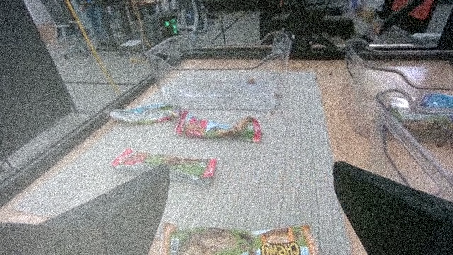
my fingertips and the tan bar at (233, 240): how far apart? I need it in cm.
Approx. 11.8 centimeters.
